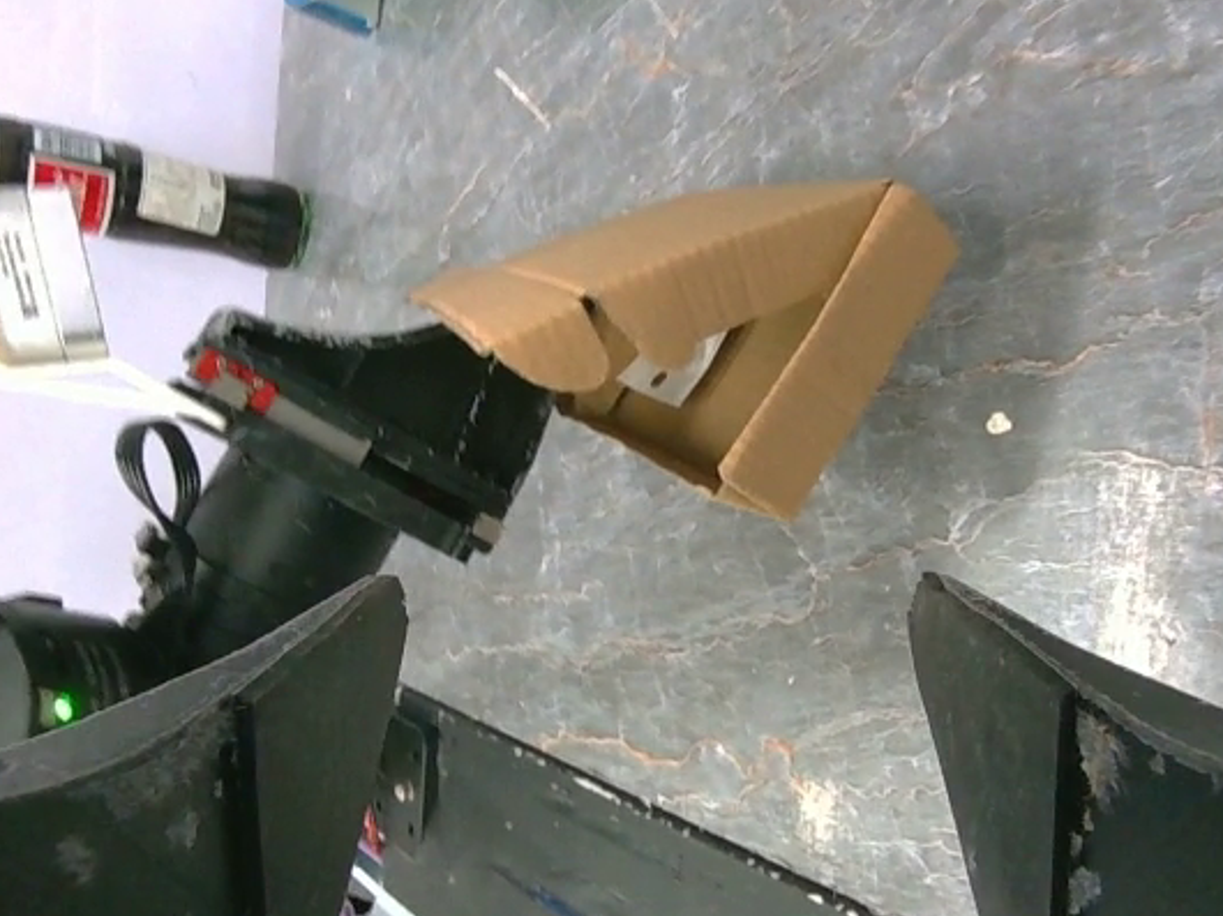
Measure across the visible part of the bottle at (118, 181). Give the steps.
Physical span ≈ 6.1 cm
Opposite edges: (106, 234), (128, 143)
Apparent span = √((128 − 106)² + (234 − 143)²) = 94 px
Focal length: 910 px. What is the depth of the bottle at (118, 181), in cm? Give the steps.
Distance = focal length × physical span ÷ apparent span = 910 × 6.1 ÷ 94 = 59.1 cm
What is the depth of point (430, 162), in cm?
51.4
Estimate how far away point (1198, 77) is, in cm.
21.7
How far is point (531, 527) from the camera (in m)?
0.423
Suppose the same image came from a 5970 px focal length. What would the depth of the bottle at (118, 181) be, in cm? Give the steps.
Distance = focal length × physical span ÷ apparent span = 5970 × 6.1 ÷ 94 = 387.4 cm
